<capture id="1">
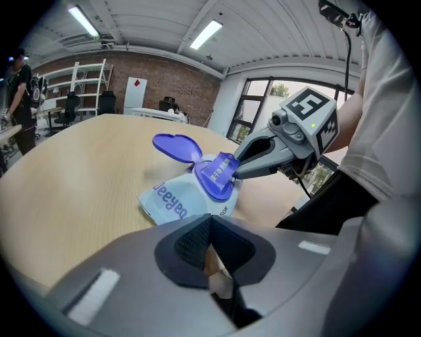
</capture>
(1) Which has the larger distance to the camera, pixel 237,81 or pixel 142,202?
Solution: pixel 237,81
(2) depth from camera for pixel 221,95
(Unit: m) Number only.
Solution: 3.472
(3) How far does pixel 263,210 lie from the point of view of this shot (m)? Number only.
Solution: 0.205
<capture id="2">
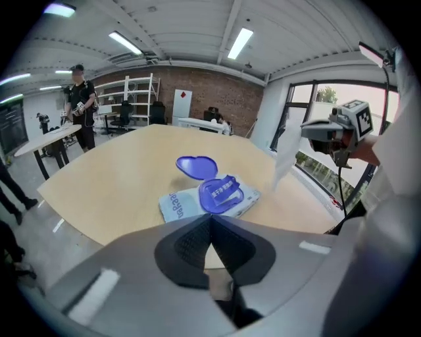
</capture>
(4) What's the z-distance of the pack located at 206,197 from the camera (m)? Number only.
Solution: 0.189
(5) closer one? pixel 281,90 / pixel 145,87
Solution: pixel 281,90
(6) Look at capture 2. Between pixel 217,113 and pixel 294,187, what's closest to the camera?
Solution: pixel 294,187
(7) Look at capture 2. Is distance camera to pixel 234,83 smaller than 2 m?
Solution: No
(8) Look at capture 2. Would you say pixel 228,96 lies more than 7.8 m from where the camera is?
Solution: No
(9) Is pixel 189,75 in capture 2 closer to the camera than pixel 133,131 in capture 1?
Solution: No
